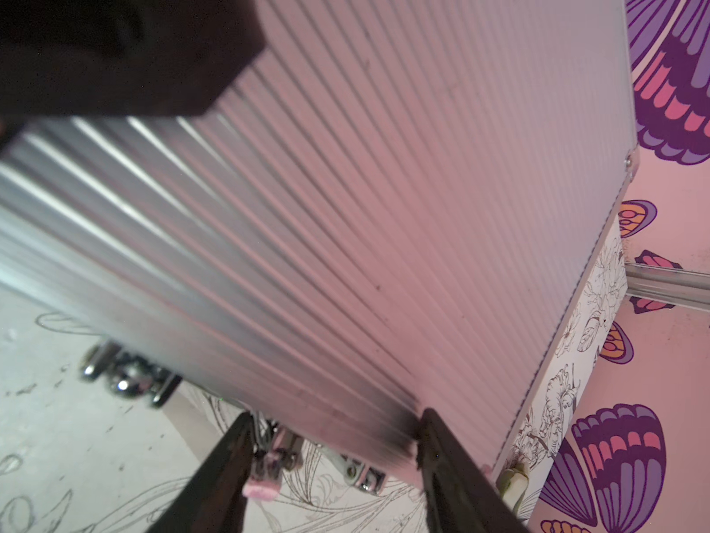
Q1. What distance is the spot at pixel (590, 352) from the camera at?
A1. ~16.5 inches.

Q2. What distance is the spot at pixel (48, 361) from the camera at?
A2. ~3.4 inches.

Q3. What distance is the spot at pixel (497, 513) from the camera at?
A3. ~2.5 inches.

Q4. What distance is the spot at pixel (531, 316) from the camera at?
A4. ~5.6 inches.

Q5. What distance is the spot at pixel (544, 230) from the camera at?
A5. ~5.4 inches.

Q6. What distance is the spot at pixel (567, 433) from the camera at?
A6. ~17.7 inches.

